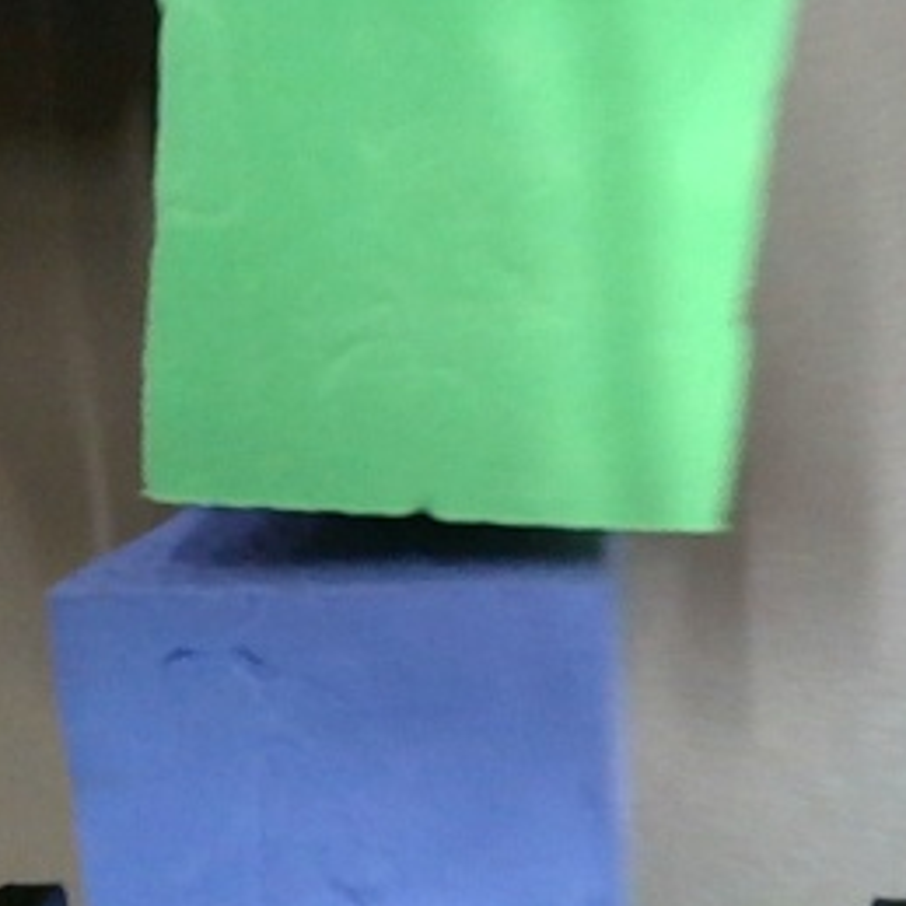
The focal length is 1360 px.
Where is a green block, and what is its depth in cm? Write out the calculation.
Pixel: (463, 124)
Edges: (158, 195), (759, 219)
Span in the image = √((759 - 158)² + (219 - 195)²) = 601 px
Actual span ≈ 5.5 cm
Depth = focal length × actual span / span in the image = 1360 × 5.5 / 601 = 12.4 cm
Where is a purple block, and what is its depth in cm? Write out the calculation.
Pixel: (341, 722)
Edges: (77, 837), (619, 814)
Span in the image = √((619 - 77)² + (837 - 814)²) = 542 px
Actual span ≈ 5.2 cm
Depth = focal length × actual span / span in the image = 1360 × 5.2 / 542 = 13.0 cm
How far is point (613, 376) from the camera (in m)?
0.13
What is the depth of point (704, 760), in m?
0.20
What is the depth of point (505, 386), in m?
0.13
